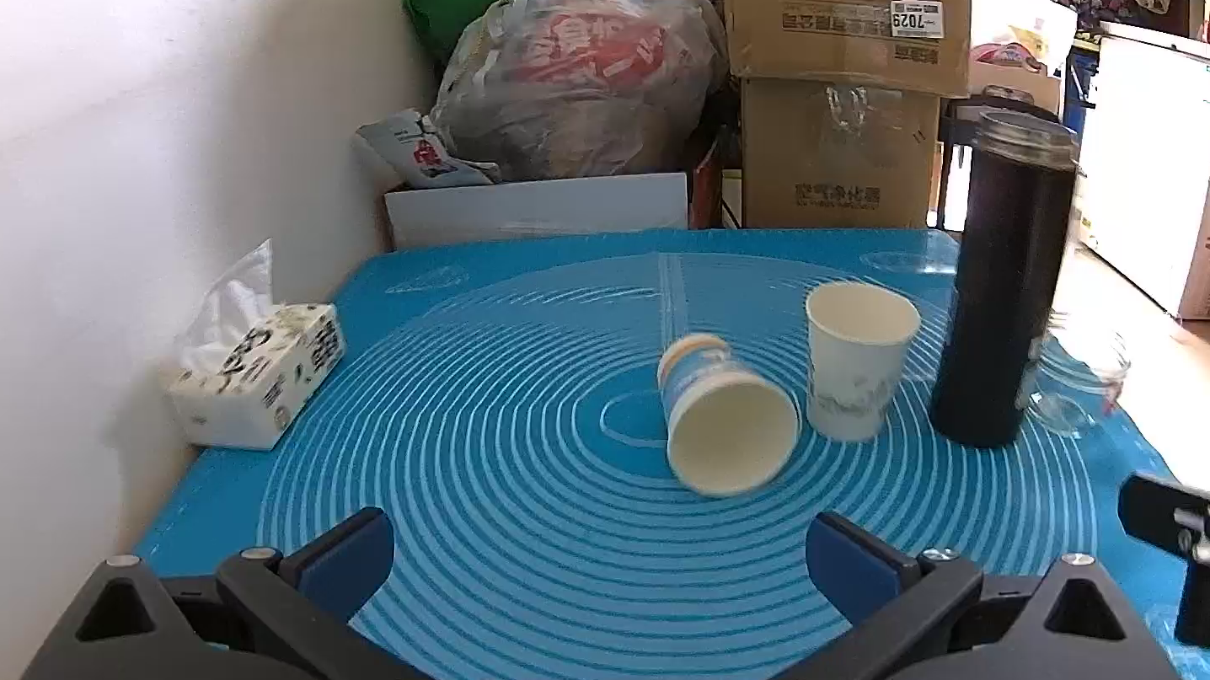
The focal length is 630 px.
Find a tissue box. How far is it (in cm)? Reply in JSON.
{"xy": [259, 364], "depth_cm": 39.1}
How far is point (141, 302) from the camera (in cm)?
35.2
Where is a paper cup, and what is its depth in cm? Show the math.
Location: (722, 419)
Endpoints: (672, 472), (755, 372)
Apparent size = √((755 − 672)² + (472 − 372)²) = 130 px
Actual size ≈ 6.7 cm
Depth = focal length × actual size / apparent size = 630 × 6.7 / 130 = 32.5 cm
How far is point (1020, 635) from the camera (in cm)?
6.3
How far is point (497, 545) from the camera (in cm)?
31.5
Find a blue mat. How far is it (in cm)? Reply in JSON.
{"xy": [520, 490], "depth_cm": 35.0}
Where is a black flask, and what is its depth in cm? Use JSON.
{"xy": [1000, 288], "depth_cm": 29.4}
